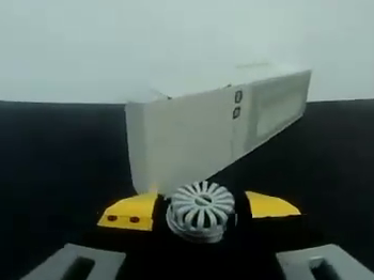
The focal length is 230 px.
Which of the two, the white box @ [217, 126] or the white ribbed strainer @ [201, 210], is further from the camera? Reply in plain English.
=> The white box is farther.
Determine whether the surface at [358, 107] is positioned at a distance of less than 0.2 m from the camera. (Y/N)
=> N
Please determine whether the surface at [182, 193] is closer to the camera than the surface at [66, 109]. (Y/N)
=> Y
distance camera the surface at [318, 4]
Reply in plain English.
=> It's 0.259 m away.
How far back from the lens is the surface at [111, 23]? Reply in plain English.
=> Somewhere near 0.242 m.
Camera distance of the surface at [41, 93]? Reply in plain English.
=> About 0.272 m from the camera.
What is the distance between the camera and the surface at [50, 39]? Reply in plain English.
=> It's about 0.238 m away.
